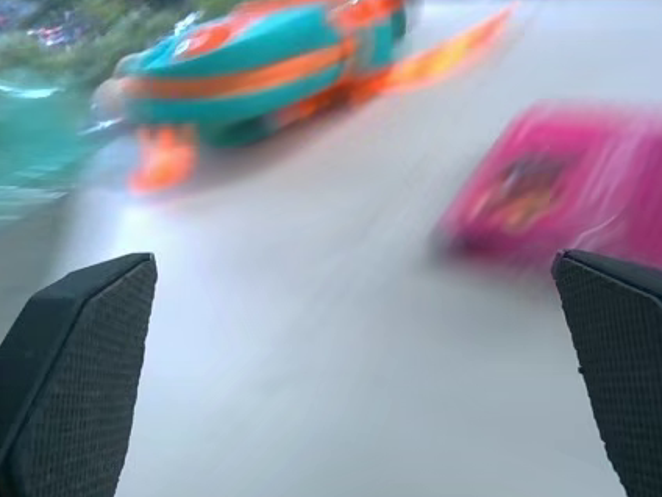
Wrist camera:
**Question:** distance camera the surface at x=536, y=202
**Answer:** about 351 millimetres

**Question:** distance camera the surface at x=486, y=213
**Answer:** about 357 millimetres

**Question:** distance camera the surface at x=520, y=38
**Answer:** about 570 millimetres

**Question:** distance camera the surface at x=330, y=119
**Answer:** about 536 millimetres

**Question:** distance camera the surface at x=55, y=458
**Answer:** about 63 millimetres

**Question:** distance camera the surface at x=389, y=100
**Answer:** about 536 millimetres

